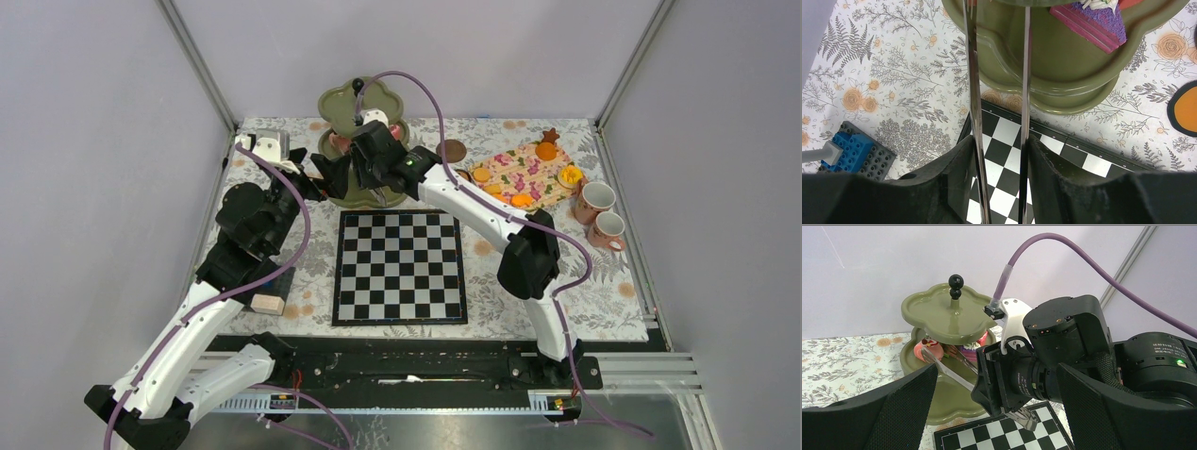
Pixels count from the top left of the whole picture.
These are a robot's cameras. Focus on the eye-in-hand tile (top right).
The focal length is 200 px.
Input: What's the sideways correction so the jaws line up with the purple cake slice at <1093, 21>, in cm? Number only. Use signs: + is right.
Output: 7.7
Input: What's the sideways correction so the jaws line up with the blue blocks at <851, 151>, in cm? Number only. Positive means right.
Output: -26.8
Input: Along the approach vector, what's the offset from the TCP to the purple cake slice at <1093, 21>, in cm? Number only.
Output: 8.5
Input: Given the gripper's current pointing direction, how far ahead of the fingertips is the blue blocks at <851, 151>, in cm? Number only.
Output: 9.5
